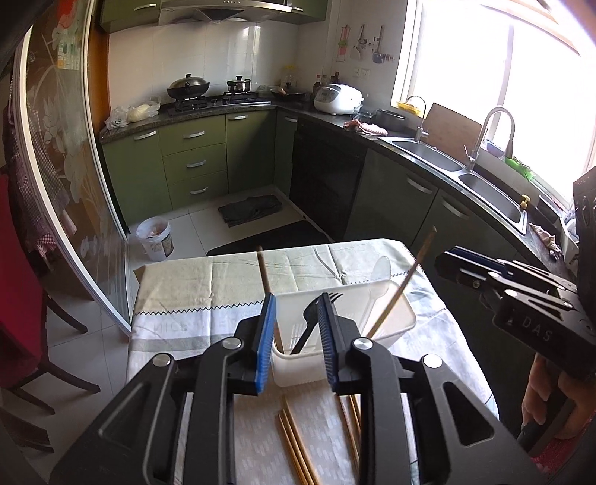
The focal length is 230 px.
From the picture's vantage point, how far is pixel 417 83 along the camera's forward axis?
1.139 m

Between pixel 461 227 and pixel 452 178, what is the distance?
0.660ft

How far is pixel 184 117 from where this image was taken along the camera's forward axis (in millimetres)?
1170

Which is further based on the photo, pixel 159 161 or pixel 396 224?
pixel 159 161

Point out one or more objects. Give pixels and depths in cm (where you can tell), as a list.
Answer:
- cloth-covered table (187, 291): 37.6 cm
- white spoon (379, 274)
- white bucket (154, 239): 119.7 cm
- white plastic utensil basket (391, 317)
- black fork (306, 329)
- double sink (484, 187): 84.2 cm

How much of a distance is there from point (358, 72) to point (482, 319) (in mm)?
1792

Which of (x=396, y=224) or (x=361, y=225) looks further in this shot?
(x=361, y=225)

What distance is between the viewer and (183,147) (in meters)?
1.300

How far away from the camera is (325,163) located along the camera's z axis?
1.274 meters

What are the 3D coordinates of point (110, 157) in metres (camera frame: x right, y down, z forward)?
(-1.176, -0.549, 1.013)

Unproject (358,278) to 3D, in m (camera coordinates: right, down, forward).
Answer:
(0.122, 0.067, 0.435)

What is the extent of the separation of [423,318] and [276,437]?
0.330 meters

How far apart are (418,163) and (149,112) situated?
167.4 cm

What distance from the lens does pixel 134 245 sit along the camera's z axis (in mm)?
1363

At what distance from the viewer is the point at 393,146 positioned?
0.922 metres

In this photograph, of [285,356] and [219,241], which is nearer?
[285,356]

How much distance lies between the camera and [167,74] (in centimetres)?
123.0

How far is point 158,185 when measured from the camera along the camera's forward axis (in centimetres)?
136.7
